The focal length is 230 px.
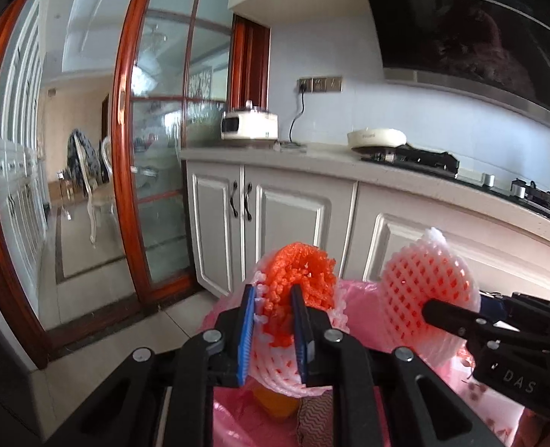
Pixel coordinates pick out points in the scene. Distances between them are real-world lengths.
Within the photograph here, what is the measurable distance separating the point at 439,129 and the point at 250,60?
114.4cm

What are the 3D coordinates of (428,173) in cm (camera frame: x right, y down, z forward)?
(39.5, -13.4, 49.9)

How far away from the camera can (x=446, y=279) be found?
0.12 m

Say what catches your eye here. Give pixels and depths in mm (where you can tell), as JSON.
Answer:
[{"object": "brown wavy-patterned wrapper", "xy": [314, 424]}, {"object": "white appliance", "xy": [250, 124], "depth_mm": 976}, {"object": "gas hob", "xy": [414, 158], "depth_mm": 589}, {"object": "pink bag", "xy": [237, 436]}, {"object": "wood-framed glass sliding door", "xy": [153, 175]}]

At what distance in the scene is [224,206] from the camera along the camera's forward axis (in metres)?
0.86

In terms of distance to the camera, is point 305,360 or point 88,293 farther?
point 88,293

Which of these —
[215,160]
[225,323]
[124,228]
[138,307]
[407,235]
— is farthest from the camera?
[138,307]

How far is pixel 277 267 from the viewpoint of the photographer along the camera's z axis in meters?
0.12

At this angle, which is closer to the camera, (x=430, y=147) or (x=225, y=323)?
(x=225, y=323)

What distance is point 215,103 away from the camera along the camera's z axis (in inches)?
47.31

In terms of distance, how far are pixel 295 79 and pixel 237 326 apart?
1.36 meters

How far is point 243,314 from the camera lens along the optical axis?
0.294 feet

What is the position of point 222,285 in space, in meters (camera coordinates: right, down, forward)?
(-0.247, 0.290, 1.048)

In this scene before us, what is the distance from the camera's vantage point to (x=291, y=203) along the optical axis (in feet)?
2.19

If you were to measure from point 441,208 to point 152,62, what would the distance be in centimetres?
128.6

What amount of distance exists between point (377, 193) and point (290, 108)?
936 mm

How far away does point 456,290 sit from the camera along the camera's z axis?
0.12 meters

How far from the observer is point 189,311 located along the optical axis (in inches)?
44.51
